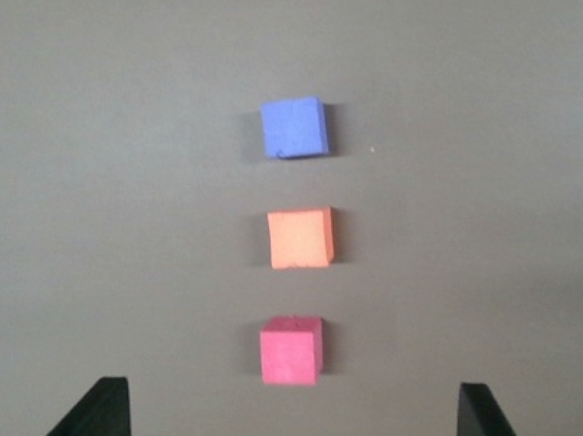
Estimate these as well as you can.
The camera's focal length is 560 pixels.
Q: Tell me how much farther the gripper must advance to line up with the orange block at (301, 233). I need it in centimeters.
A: About 43.2 centimeters
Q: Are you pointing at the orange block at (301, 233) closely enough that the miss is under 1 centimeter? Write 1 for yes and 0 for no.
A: 0
